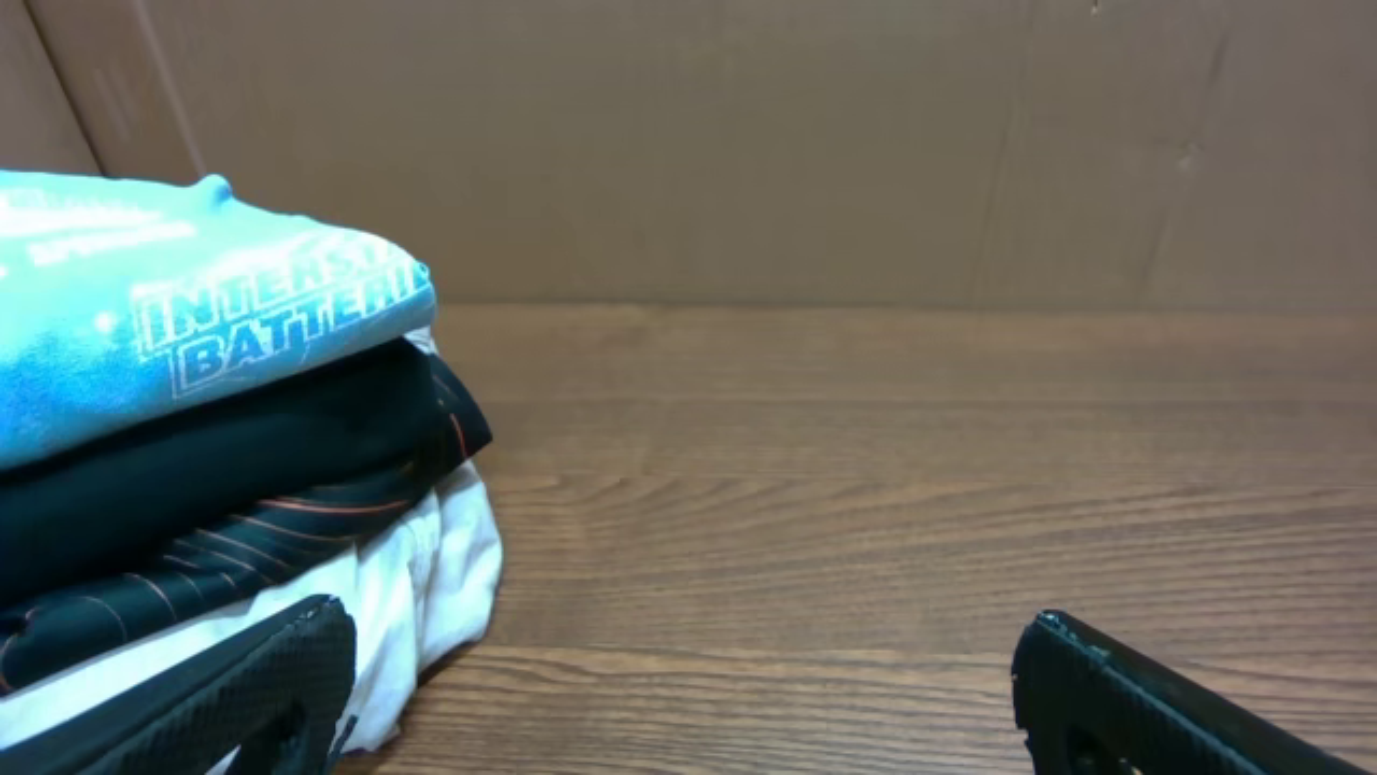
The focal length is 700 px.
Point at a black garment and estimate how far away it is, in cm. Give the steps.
Position in the image: (313, 429)
Endpoints: (188, 410), (224, 514)
Size in pixels = sqrt((224 - 188)^2 + (514 - 410)^2) = 110 px
Actual size: about 3.8 cm
Distance from the camera = focal length * actual size / size in pixels = 700 * 3.8 / 110 = 24.2 cm
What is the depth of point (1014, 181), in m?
0.56
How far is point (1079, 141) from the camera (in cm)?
54.1
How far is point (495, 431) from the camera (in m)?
0.45
